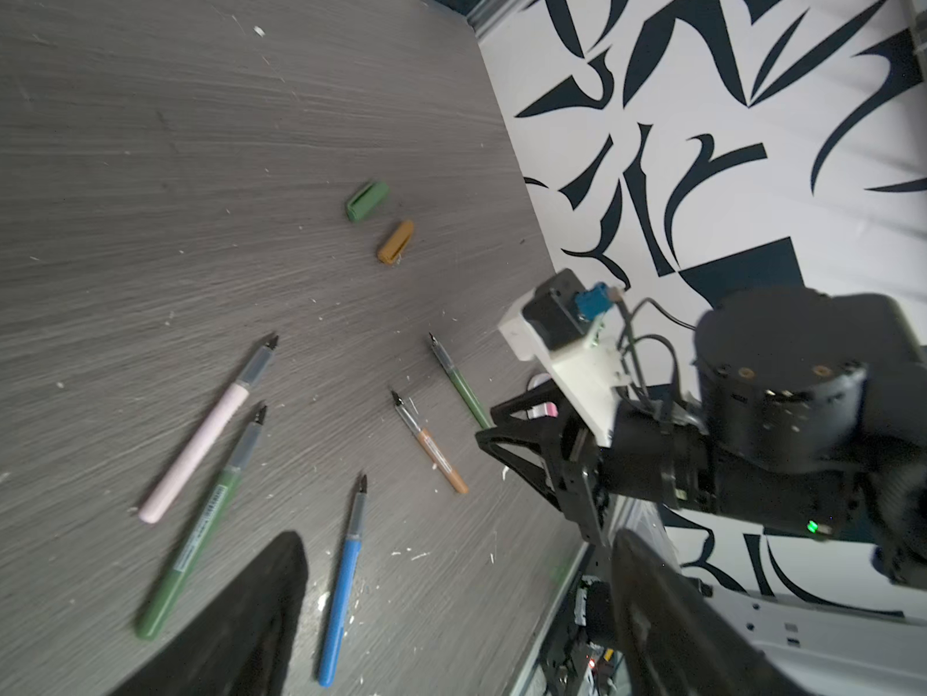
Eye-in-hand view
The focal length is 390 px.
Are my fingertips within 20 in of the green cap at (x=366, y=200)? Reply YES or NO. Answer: YES
